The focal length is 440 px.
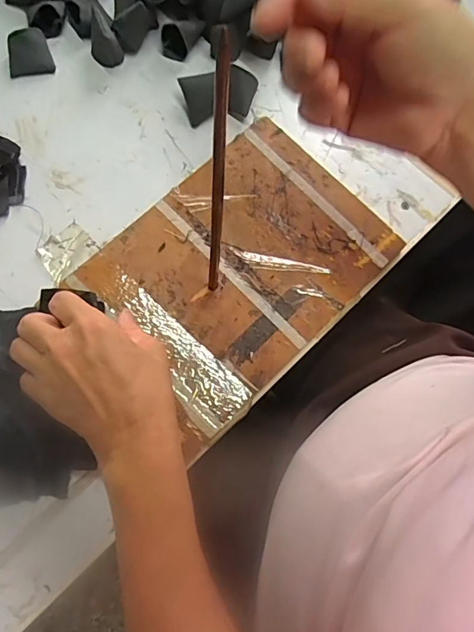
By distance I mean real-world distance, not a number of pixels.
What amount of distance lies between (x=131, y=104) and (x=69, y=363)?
291mm

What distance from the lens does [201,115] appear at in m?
0.43

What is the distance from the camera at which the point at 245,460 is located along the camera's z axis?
1.311 ft

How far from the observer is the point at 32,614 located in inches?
11.92

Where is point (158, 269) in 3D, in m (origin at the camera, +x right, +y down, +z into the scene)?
(-0.068, -0.039, 0.374)

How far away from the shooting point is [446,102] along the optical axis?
22.8 cm

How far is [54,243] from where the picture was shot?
1.252 feet

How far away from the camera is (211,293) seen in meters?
0.37

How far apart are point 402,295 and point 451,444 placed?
759 millimetres

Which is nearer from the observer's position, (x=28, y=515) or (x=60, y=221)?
(x=28, y=515)

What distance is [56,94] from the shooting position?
0.42m

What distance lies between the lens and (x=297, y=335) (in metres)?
0.37

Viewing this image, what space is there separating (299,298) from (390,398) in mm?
107

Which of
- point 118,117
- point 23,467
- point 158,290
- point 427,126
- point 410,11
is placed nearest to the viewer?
point 410,11

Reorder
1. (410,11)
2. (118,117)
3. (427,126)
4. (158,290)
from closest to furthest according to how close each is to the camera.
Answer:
(410,11) → (427,126) → (158,290) → (118,117)

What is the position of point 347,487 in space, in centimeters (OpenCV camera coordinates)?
(7.5, 11.8, 30.3)

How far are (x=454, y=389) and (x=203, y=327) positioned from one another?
194 millimetres

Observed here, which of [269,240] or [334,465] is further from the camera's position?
[269,240]

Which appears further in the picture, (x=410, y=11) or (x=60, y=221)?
(x=60, y=221)

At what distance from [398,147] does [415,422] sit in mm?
184

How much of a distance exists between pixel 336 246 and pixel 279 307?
0.08 metres

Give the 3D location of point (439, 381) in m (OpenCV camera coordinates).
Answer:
(0.153, 0.050, 0.345)

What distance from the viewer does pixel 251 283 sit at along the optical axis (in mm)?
379
